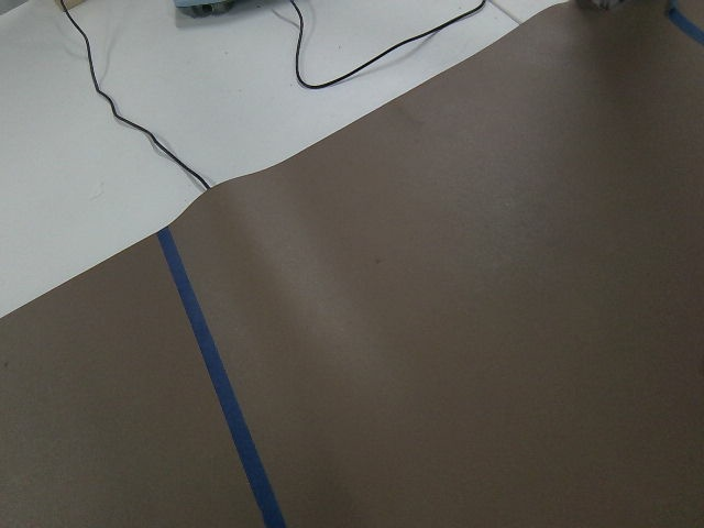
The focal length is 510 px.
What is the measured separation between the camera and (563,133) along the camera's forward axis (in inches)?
13.50

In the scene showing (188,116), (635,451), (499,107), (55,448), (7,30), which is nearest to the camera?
(635,451)

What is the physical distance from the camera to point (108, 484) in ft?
0.97

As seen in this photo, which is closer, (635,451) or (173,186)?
(635,451)

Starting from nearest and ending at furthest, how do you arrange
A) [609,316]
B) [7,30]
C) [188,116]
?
[609,316]
[188,116]
[7,30]

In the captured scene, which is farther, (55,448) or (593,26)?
(593,26)

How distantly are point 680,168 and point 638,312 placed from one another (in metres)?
0.10

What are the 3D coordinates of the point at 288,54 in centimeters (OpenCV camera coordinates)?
(-7.6, -25.4, 61.1)

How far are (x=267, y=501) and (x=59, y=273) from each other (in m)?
0.37

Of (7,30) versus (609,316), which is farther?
(7,30)

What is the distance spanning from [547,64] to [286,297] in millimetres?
255

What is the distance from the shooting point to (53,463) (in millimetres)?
308

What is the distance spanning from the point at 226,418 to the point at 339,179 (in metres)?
0.18

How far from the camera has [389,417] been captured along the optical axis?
10.95 inches

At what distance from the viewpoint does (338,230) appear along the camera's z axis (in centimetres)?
34.5

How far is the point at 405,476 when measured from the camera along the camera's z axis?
26.2 cm

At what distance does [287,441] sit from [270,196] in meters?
0.17

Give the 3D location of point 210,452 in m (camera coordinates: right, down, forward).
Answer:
(-0.080, 0.105, 0.290)

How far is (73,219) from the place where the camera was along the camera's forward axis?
0.55 metres

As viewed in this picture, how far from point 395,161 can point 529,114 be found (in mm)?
98

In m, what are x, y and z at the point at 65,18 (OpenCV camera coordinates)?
(-0.428, -0.372, 0.759)

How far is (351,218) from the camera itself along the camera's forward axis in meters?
0.35

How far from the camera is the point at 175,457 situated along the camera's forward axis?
0.29 meters
